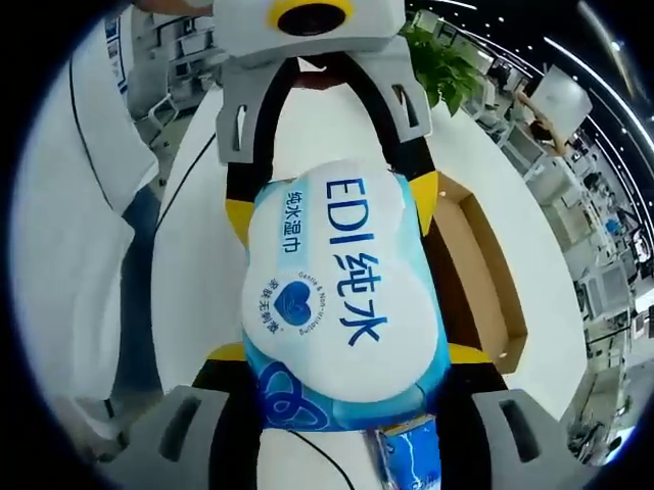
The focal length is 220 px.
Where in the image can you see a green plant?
(439, 56)

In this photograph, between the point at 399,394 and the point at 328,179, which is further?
the point at 328,179

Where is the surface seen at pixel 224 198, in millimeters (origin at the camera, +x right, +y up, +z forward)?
(-209, 90, 338)

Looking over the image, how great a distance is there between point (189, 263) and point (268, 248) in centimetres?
27.8

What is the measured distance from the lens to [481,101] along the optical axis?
1573 mm

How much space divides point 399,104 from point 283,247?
96mm

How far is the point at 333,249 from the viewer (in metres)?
0.085

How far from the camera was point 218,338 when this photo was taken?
24.2cm

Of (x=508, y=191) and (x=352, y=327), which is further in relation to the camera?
(x=508, y=191)

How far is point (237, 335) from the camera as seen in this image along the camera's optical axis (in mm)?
251

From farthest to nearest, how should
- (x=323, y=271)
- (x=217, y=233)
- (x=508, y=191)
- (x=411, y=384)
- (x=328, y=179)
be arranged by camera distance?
(x=508, y=191), (x=217, y=233), (x=328, y=179), (x=323, y=271), (x=411, y=384)

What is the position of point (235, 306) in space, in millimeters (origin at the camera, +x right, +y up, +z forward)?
(-148, -81, 267)

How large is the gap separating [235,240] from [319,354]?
0.294 metres

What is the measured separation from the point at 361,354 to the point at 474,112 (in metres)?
2.762

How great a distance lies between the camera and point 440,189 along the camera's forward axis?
0.332 m

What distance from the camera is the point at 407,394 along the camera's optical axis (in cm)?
6.1

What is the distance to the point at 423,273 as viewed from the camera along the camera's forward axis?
0.081m

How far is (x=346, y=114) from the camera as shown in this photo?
52.9 centimetres
